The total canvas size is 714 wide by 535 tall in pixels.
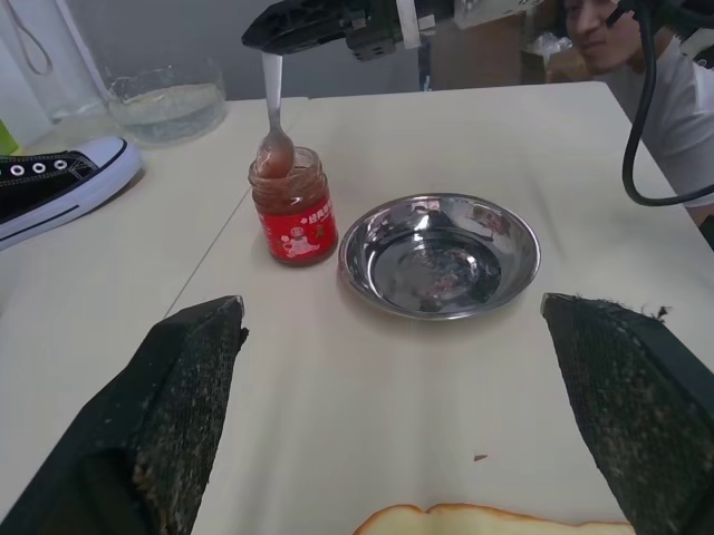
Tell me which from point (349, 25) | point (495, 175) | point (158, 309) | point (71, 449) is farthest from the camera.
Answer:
point (495, 175)

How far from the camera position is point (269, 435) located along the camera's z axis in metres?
0.246

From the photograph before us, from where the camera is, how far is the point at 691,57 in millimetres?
245

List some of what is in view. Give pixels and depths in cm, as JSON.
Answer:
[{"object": "spoon", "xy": [273, 112], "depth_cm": 29.5}]

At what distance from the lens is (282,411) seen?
256 millimetres

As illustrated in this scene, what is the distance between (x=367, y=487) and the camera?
0.218 meters

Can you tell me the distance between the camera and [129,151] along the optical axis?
0.489 m

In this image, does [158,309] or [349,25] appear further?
[158,309]

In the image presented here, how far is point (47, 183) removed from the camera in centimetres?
43.1

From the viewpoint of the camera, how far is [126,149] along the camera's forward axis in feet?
1.590

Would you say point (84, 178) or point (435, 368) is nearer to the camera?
point (435, 368)

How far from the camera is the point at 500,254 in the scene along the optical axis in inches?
12.75

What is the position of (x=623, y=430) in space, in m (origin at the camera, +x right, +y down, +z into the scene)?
(0.044, 0.026, 0.071)

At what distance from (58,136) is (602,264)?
2.255ft

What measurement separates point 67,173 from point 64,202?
3.1 centimetres

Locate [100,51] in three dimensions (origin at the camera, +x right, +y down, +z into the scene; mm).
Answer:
(-401, -350, 688)

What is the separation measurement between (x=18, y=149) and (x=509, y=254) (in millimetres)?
565

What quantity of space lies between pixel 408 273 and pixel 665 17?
21.3 cm
